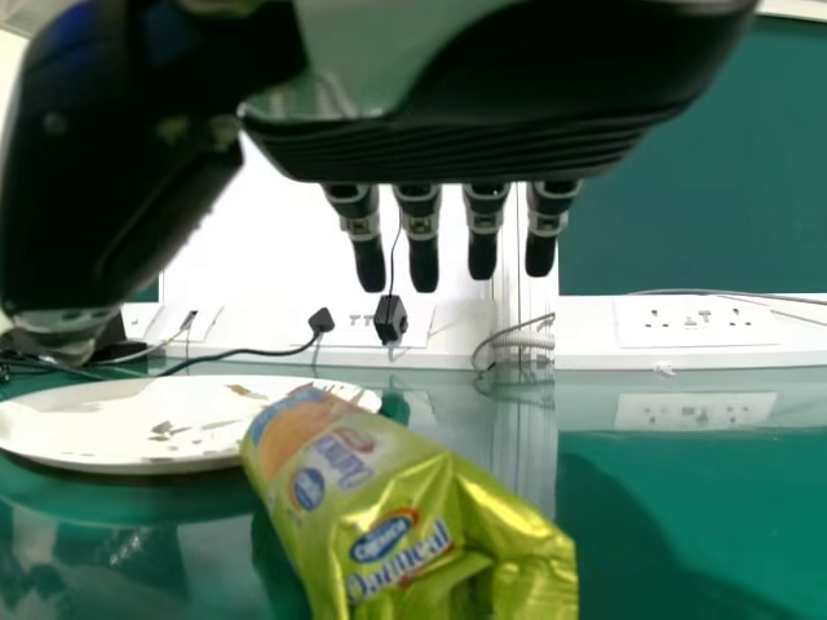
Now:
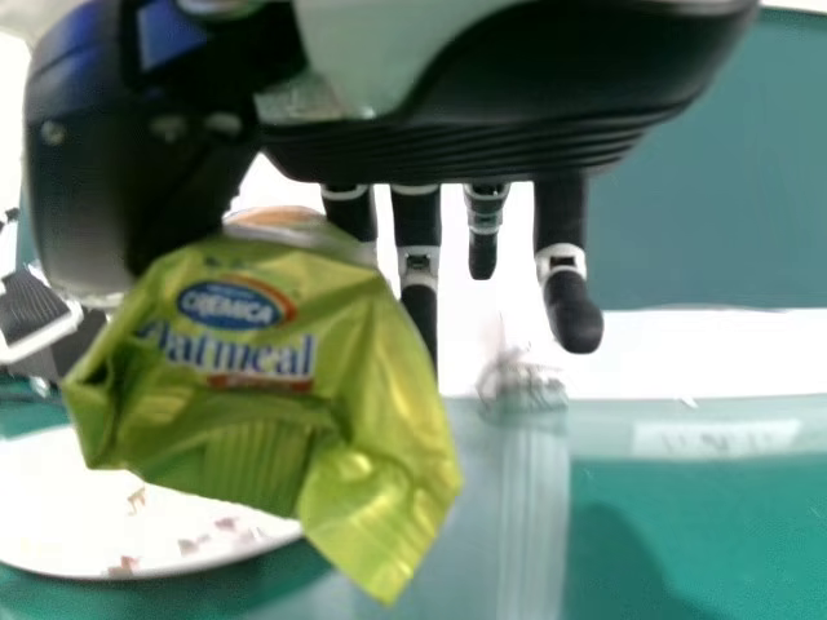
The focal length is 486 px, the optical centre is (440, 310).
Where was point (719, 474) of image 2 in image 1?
[695, 431]
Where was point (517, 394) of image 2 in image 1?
[508, 369]
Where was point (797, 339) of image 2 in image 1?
[779, 327]
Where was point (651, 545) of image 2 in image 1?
[630, 477]
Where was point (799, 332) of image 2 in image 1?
[780, 322]
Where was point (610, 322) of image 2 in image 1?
[599, 306]
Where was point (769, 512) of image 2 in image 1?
[741, 458]
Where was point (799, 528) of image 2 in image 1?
[768, 471]
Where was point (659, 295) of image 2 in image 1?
[647, 283]
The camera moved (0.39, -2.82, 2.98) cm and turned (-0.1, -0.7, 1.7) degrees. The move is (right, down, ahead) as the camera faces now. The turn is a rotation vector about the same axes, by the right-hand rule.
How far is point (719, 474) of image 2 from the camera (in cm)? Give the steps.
Same point in image 1: (695, 431)
Lens distortion: too large to triangulate
Depth by eye ≈ 28.0 cm
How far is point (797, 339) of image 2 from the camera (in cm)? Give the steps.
Same point in image 1: (779, 327)
Lens distortion: too large to triangulate
Depth by eye ≈ 52.8 cm
